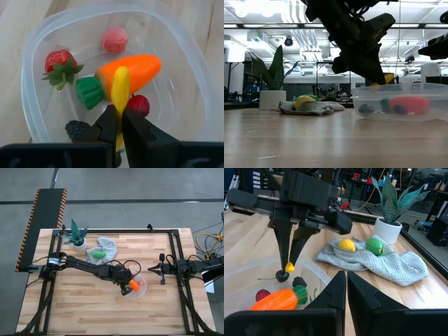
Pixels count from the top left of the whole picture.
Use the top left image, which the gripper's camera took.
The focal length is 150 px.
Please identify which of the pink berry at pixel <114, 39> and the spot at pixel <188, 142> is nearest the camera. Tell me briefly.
The spot at pixel <188, 142> is closer.
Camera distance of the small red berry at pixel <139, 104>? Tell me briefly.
The depth is 6.6 inches.
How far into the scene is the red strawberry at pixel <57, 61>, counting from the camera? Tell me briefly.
5.6 inches from the camera.
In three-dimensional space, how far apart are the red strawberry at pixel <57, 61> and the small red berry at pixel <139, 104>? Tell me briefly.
About 3.8 inches apart.
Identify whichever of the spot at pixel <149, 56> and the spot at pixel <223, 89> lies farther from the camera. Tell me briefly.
I think the spot at pixel <223, 89>.
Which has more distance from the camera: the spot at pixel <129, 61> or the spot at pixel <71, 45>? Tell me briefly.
That would be the spot at pixel <71, 45>.
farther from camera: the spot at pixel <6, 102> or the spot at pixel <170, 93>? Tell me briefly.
The spot at pixel <170, 93> is the more distant one.
